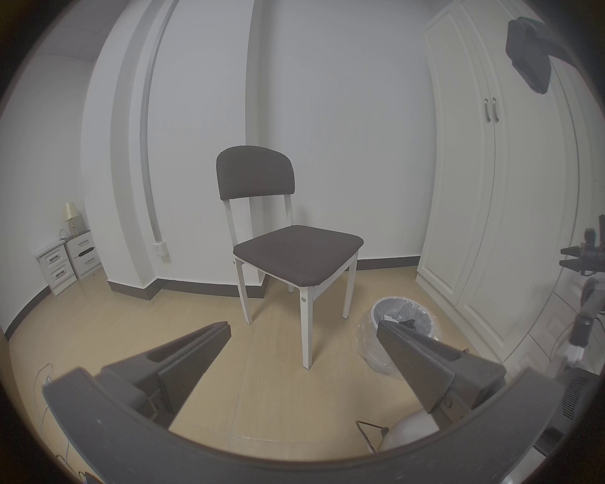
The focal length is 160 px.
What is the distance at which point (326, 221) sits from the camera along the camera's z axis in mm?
1079

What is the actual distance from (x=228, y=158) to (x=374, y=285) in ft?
3.540

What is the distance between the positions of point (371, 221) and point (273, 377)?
41.63 inches

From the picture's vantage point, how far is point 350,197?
40.08 inches

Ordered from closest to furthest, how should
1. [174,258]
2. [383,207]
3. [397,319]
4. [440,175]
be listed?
[397,319]
[440,175]
[174,258]
[383,207]

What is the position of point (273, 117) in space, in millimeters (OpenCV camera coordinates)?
(-176, -751, 826)

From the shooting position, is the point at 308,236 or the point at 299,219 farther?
the point at 299,219

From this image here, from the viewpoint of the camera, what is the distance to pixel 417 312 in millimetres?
505

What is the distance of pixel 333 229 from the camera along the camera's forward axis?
109.9 cm

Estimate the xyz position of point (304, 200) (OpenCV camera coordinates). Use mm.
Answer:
(14, -269, 1023)

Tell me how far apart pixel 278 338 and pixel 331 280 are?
42.4 centimetres

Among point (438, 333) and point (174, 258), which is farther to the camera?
point (174, 258)

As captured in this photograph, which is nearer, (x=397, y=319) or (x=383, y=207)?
(x=397, y=319)

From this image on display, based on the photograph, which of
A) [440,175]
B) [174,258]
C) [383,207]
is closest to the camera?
[440,175]

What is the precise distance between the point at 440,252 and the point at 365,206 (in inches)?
21.88

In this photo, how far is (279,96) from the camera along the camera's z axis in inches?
30.45

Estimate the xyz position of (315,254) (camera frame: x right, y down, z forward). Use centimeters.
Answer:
(3.9, 3.7, 49.2)

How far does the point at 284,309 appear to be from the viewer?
861 mm

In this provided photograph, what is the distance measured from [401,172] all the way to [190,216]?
4.374 ft

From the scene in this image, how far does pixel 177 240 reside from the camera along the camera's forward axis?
0.818 meters

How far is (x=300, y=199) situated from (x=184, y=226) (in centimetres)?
71.2

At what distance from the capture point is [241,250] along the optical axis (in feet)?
1.790

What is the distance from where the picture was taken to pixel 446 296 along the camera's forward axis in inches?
27.48
